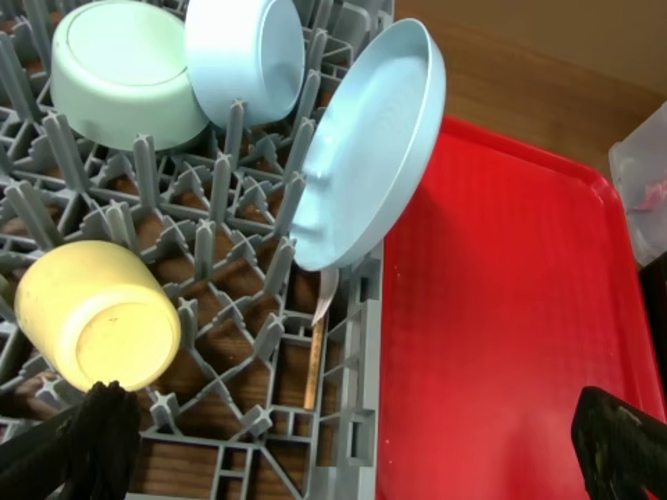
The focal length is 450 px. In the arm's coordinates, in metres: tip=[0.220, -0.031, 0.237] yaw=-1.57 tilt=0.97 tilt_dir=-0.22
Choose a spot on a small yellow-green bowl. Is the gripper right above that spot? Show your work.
Small yellow-green bowl: pixel (99, 313)
Spot straight below the gripper: (244, 459)
Offset right in the picture ≈ -0.084 m
Offset up in the picture ≈ 0.056 m
Picture right, in the arm's axes = (cos(yaw), sin(yaw)) = (cos(-1.57), sin(-1.57)) = (0.001, -1.000)
Picture up, in the arm's axes = (-sin(yaw), cos(yaw)) = (1.000, 0.001)
Move = offset right * picture right + offset up * picture up = -0.084 * (0.001, -1.000) + 0.056 * (1.000, 0.001) = (0.056, 0.084) m
New position = tip + move = (0.220, -0.031) + (0.056, 0.084) = (0.276, 0.053) m
Length of the move = sqrt(0.056^2 + 0.084^2) = 0.101 m
Lined up (within 0.02 m)? 0.101 >= 0.02, so no
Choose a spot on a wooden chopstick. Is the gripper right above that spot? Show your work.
Wooden chopstick: pixel (313, 368)
Spot straight below the gripper: (244, 459)
Offset right in the picture ≈ 0.042 m
Offset up in the picture ≈ 0.063 m
Picture right, in the arm's axes = (cos(yaw), sin(yaw)) = (cos(-1.57), sin(-1.57)) = (0.001, -1.000)
Picture up, in the arm's axes = (-sin(yaw), cos(yaw)) = (1.000, 0.001)
Move = offset right * picture right + offset up * picture up = 0.042 * (0.001, -1.000) + 0.063 * (1.000, 0.001) = (0.063, -0.042) m
New position = tip + move = (0.220, -0.031) + (0.063, -0.042) = (0.283, -0.073) m
Length of the move = sqrt(0.063^2 + (-0.042)^2) = 0.076 m
Lined up (within 0.02 m)? 0.076 >= 0.02, so no
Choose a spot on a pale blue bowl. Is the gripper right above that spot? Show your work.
Pale blue bowl: pixel (245, 56)
Spot straight below the gripper: (244, 459)
Offset right in the picture ≈ -0.041 m
Offset up in the picture ≈ 0.253 m
Picture right, in the arm's axes = (cos(yaw), sin(yaw)) = (cos(-1.57), sin(-1.57)) = (0.001, -1.000)
Picture up, in the arm's axes = (-sin(yaw), cos(yaw)) = (1.000, 0.001)
Move = offset right * picture right + offset up * picture up = -0.041 * (0.001, -1.000) + 0.253 * (1.000, 0.001) = (0.253, 0.041) m
New position = tip + move = (0.220, -0.031) + (0.253, 0.041) = (0.473, 0.010) m
Length of the move = sqrt(0.253^2 + 0.041^2) = 0.256 m
Lined up (within 0.02 m)? 0.256 >= 0.02, so no
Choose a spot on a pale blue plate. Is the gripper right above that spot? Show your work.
Pale blue plate: pixel (371, 139)
Spot straight below the gripper: (244, 459)
Offset right in the picture ≈ 0.062 m
Offset up in the picture ≈ 0.225 m
Picture right, in the arm's axes = (cos(yaw), sin(yaw)) = (cos(-1.57), sin(-1.57)) = (0.001, -1.000)
Picture up, in the arm's axes = (-sin(yaw), cos(yaw)) = (1.000, 0.001)
Move = offset right * picture right + offset up * picture up = 0.062 * (0.001, -1.000) + 0.225 * (1.000, 0.001) = (0.225, -0.062) m
New position = tip + move = (0.220, -0.031) + (0.225, -0.062) = (0.445, -0.093) m
Length of the move = sqrt(0.225^2 + (-0.062)^2) = 0.233 m
Lined up (within 0.02 m)? 0.233 >= 0.02, so no
